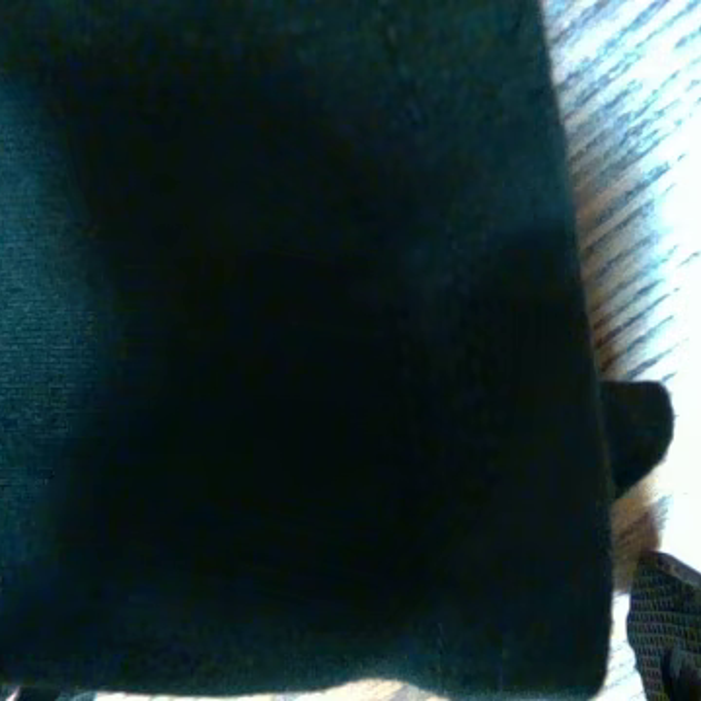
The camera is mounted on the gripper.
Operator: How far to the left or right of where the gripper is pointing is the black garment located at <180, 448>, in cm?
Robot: left 2.4
